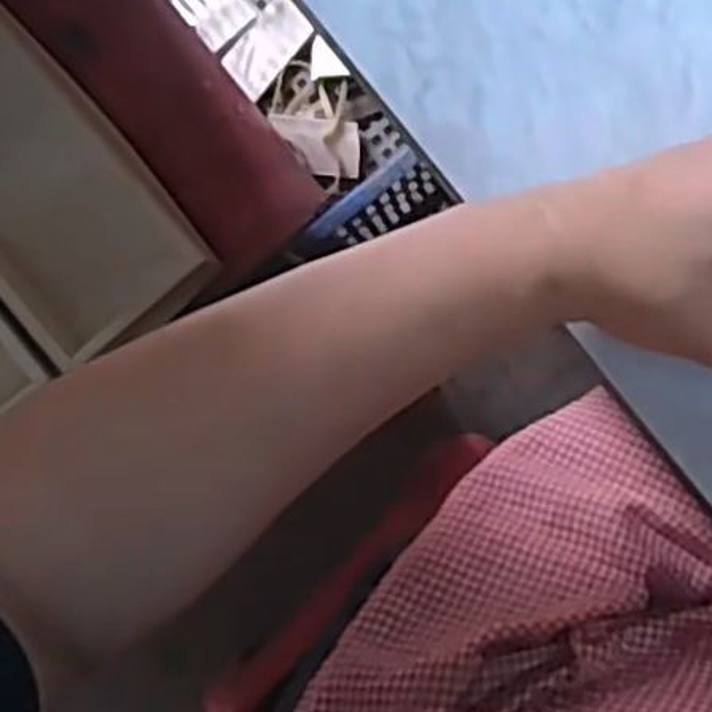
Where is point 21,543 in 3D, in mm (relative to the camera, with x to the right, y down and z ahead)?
(-90, 50, 296)

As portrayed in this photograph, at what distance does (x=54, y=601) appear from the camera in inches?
11.77

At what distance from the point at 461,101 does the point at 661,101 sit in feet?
0.259

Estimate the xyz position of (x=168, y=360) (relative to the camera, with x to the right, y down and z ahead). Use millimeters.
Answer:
(-55, 1, 311)

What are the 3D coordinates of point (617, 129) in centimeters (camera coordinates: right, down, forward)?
(10.2, -8.8, 39.8)

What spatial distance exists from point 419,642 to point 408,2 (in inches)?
10.05

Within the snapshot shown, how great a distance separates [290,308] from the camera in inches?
12.57

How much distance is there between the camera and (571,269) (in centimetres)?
33.0

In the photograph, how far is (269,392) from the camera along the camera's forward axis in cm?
31.6

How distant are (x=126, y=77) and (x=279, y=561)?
0.563 metres

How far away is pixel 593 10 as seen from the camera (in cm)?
39.9

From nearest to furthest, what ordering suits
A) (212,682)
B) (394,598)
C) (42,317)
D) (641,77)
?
(641,77) → (394,598) → (42,317) → (212,682)

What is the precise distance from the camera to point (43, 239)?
2.100 feet

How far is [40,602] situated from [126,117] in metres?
0.408

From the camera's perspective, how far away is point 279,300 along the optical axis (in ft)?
1.049

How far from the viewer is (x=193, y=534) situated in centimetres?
31.4

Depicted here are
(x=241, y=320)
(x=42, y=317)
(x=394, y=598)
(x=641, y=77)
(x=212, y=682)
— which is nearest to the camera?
(x=241, y=320)

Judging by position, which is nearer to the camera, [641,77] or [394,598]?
[641,77]

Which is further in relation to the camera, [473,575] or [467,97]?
[473,575]

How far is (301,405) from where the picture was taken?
0.323 metres

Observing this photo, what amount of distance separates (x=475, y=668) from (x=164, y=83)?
407 mm

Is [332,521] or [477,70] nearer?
[477,70]

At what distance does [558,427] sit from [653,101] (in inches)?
6.39
